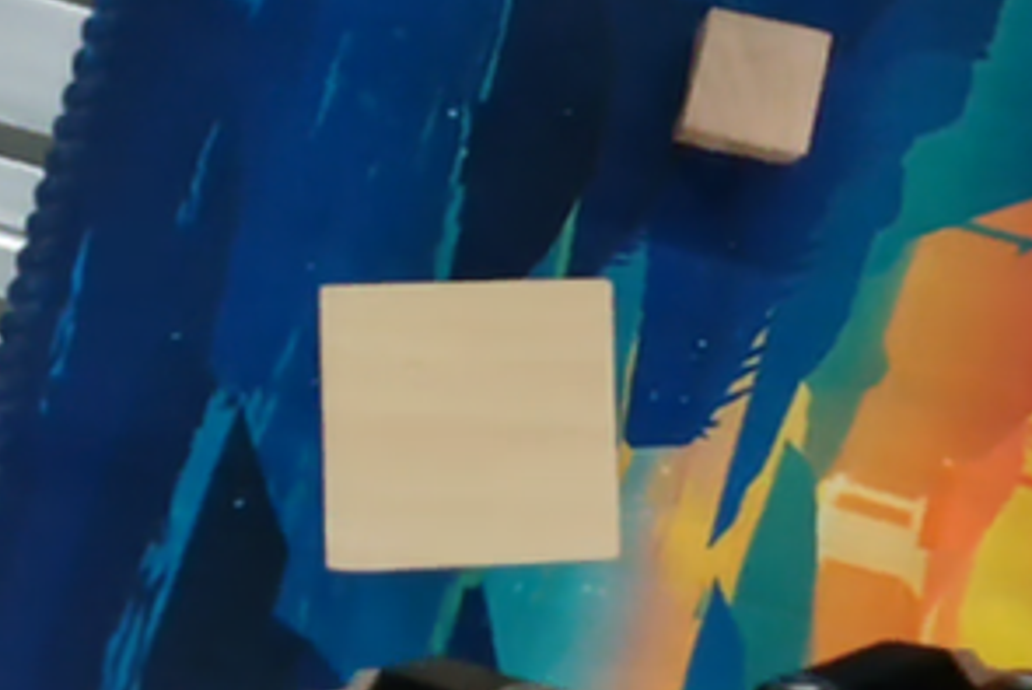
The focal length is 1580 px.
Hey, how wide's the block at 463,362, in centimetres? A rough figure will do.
6
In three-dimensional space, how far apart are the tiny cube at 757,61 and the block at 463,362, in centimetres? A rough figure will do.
10
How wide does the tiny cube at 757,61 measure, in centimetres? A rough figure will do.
3
